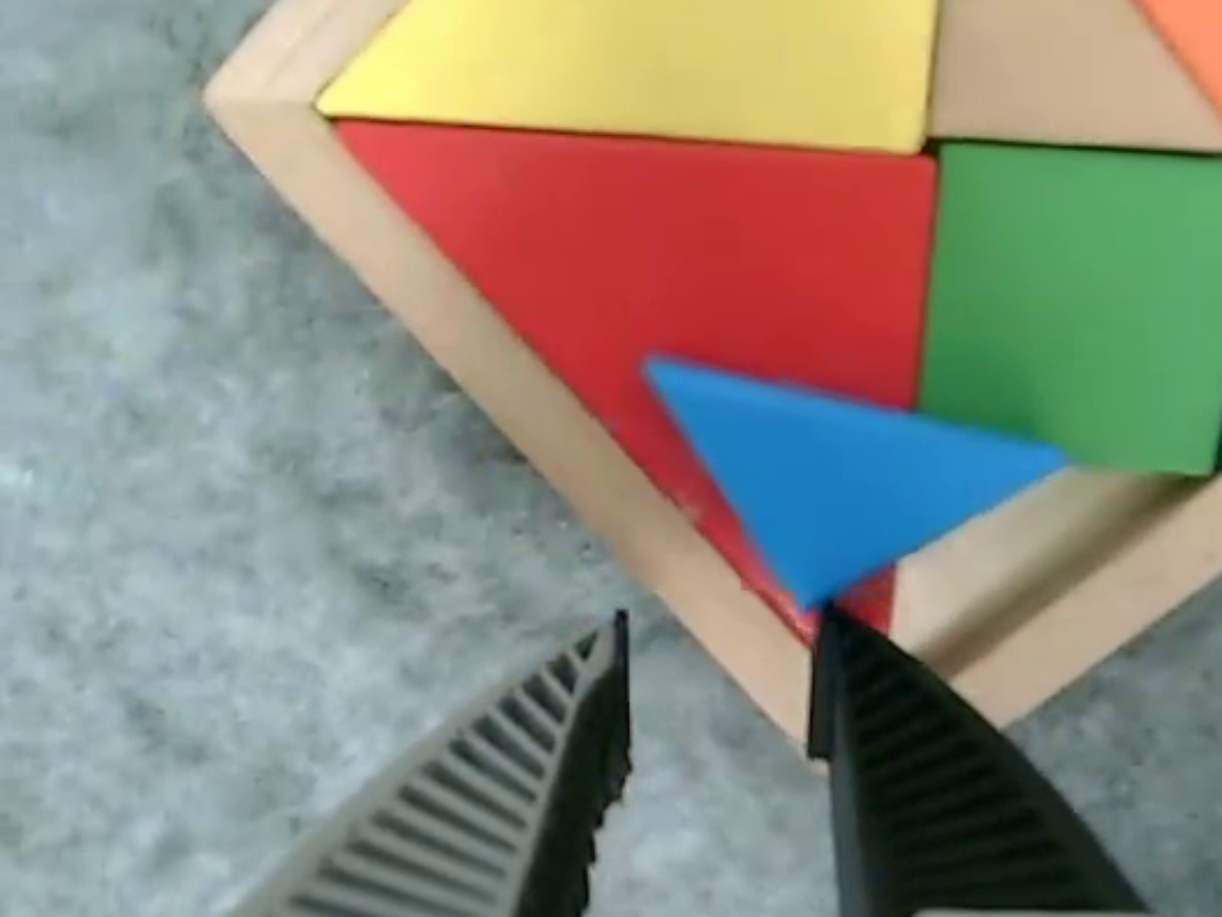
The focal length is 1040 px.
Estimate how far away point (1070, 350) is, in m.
0.116
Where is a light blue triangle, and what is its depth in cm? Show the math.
Location: (836, 482)
Edges: (815, 606), (859, 404)
Size in pixels = √((859 - 815)² + (606 - 404)²) = 207 px
Real size ≈ 2.5 cm
Depth = focal length · real size / size in pixels = 1040 · 2.5 / 207 = 12.6 cm
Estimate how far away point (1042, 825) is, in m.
0.089
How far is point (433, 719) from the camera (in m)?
0.140
